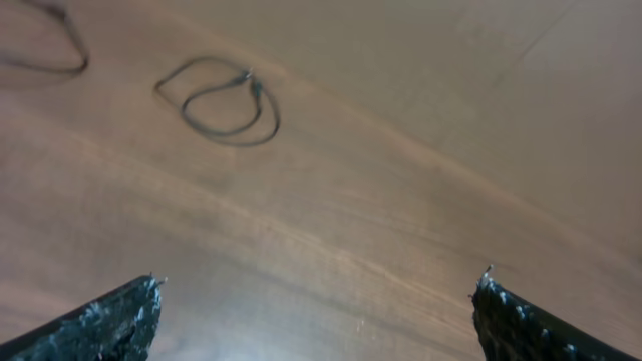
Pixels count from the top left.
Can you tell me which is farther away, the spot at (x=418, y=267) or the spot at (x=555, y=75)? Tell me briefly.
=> The spot at (x=555, y=75), it's more distant.
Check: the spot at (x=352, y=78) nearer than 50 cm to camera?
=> No
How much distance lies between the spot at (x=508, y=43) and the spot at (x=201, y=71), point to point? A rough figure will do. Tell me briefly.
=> That's roughly 54 cm.
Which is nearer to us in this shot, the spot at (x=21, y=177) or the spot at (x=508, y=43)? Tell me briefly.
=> The spot at (x=21, y=177) is nearer.
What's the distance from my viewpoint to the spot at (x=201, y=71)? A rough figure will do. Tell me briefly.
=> Around 53 cm.
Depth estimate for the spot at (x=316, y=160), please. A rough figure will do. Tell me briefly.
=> The depth is 51 cm.
